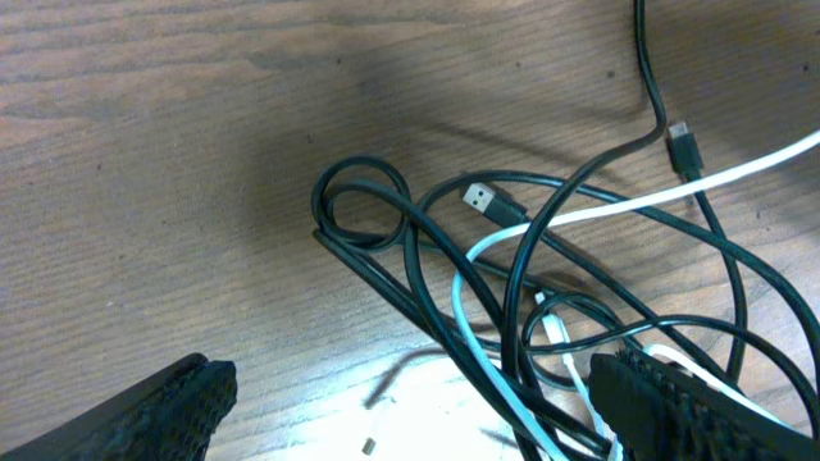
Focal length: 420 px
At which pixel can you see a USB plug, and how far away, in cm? 477,197, 20.8 cm
